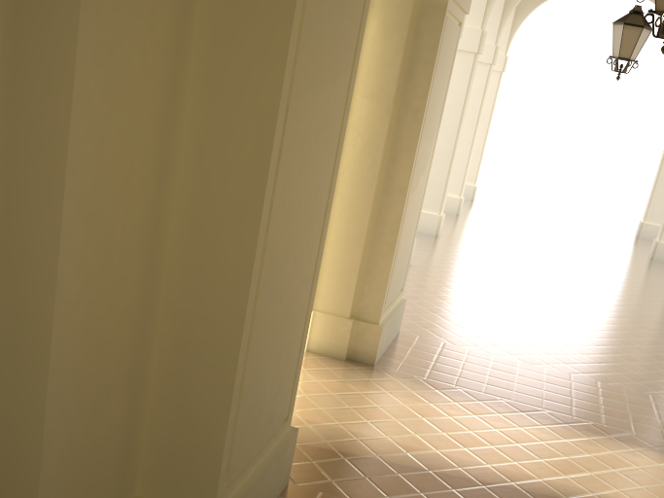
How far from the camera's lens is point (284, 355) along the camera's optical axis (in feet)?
16.7

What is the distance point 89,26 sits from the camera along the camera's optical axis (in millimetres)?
3146

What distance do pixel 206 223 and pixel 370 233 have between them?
455 centimetres

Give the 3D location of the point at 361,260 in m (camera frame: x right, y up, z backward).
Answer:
(0.29, -0.12, -8.56)

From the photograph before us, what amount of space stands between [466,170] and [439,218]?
3928mm

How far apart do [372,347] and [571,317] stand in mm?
5000

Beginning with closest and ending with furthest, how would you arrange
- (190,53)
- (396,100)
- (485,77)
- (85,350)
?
(85,350), (190,53), (396,100), (485,77)

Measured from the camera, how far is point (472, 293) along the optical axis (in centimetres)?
1296

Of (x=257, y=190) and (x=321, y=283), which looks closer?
(x=257, y=190)

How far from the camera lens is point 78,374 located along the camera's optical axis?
357cm

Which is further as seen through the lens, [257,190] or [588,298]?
[588,298]

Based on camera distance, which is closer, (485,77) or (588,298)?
(588,298)

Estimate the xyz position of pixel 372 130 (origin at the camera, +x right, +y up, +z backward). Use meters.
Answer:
(0.39, 1.11, -8.32)

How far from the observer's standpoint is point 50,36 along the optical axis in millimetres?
3107

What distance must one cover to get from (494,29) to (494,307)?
397 inches

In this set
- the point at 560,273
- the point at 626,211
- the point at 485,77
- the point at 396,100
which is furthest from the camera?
the point at 626,211

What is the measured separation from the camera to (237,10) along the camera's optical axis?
3951 mm

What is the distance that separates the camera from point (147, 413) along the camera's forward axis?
14.4 ft

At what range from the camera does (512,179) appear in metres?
34.9

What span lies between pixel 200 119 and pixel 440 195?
13636mm

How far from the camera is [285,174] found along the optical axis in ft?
14.1

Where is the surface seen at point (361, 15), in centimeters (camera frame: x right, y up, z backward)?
(16, 131, -506)

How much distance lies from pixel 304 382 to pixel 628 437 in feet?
10.4
